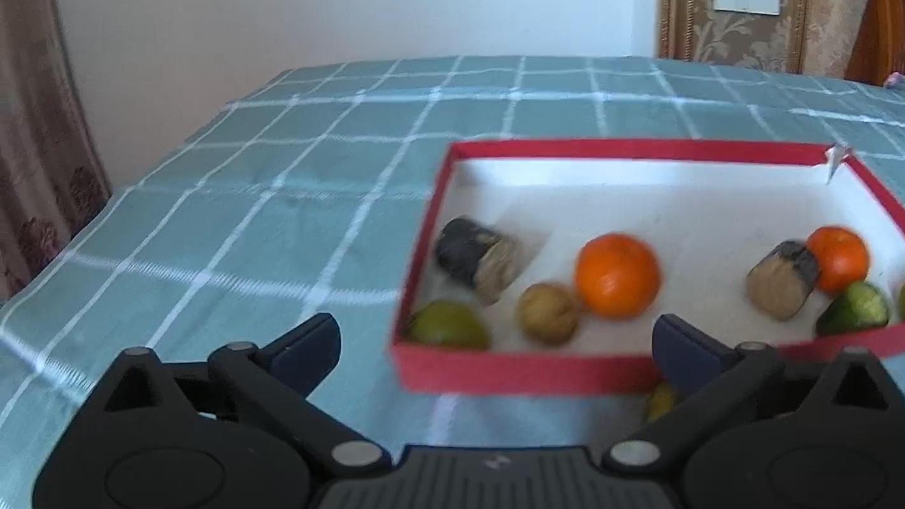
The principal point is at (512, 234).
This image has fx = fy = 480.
> Please state where the brown longan is relative to the camera as three numbers (x, y, z) in centimetres, using axes x right, y up, z backward.
(2.2, -4.7, -20.1)
> Relative to the camera, where is the tangerine? Axes are x right, y up, z backward; units are centimetres.
(5.3, -3.1, -20.5)
